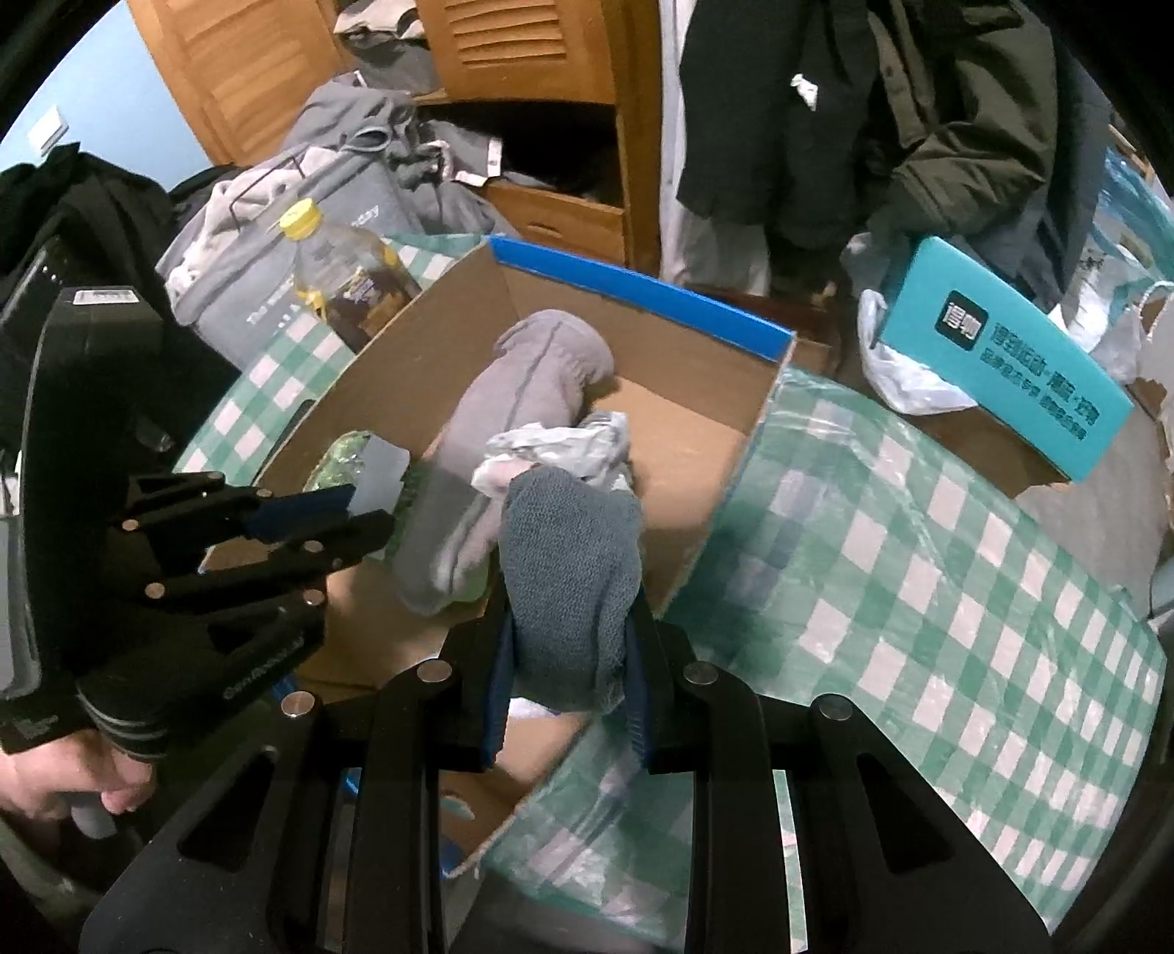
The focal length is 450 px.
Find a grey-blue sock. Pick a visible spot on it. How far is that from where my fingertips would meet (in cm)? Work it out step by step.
Where the fingertips would meet: at (572, 599), depth ~ 12.9 cm
Grey-blue sock: at (572, 573), depth ~ 10.5 cm
Forward = object depth - fingertip depth = 10.5 - 12.9 = -2.4 cm
Right of the fingertips ~ 0.0 cm
Down from the fingertips ~ -1.3 cm
Total distance = sqrt(forward**2 + right**2 + down**2) = sqrt((-2.4)**2 + 0.0**2 + (-1.3)**2) = 2.7 cm
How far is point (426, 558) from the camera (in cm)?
24.2
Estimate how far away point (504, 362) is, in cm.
29.5
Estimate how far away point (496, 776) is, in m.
0.232
